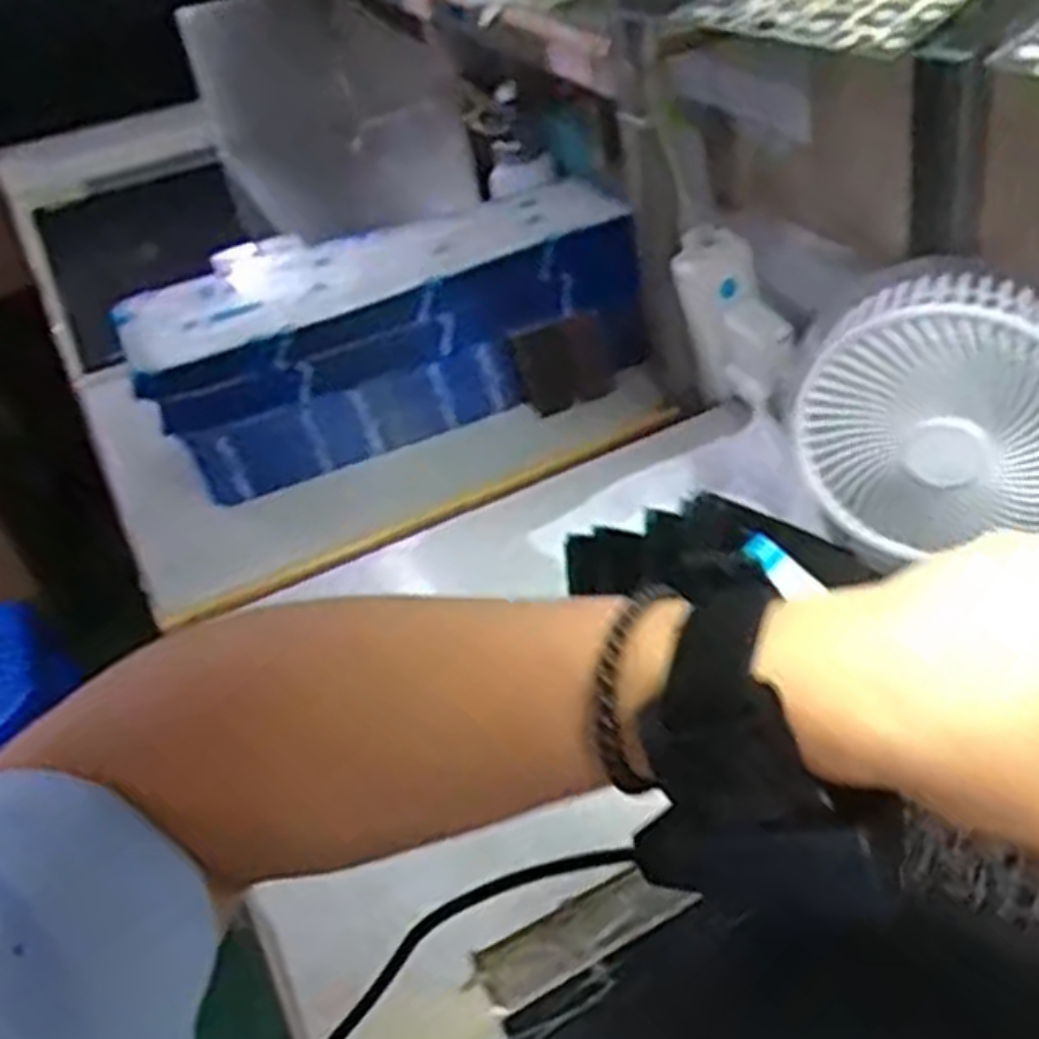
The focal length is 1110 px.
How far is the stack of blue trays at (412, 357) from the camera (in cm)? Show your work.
Edge pixels: (135, 398), (632, 226)
True size: about 40.2 cm
Size in the image = sqrt((632 - 135)^2 + (398 - 226)^2) = 526 px
Distance from the camera = focal length * true size / size in the image = 1110 * 40.2 / 526 = 84.8 cm
